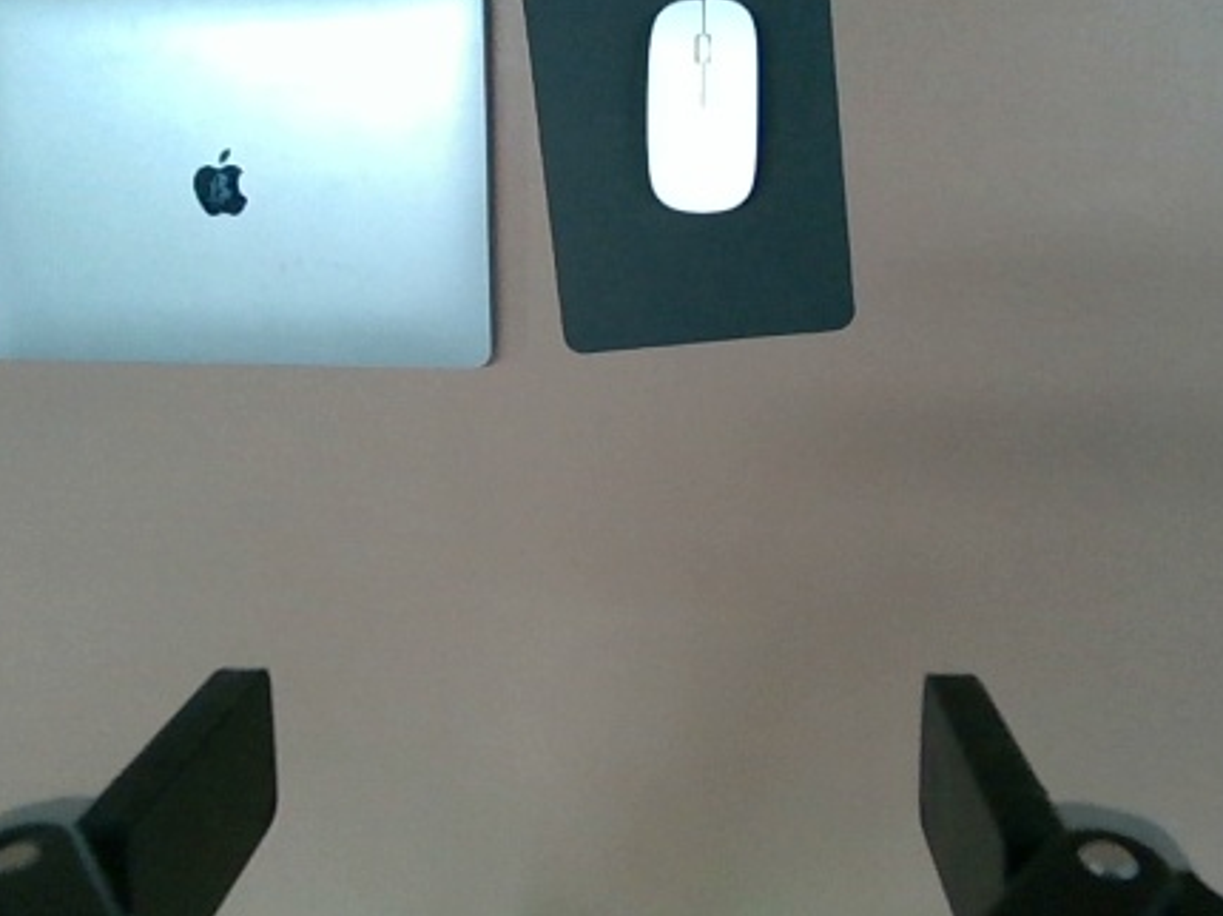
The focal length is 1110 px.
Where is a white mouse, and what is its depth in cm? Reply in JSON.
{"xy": [703, 109], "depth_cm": 58.3}
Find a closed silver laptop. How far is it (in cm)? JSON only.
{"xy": [214, 172], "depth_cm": 61.2}
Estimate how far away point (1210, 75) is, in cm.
58.8
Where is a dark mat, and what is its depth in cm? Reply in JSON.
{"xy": [703, 274], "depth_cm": 62.0}
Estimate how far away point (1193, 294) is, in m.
0.609
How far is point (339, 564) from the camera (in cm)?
66.0
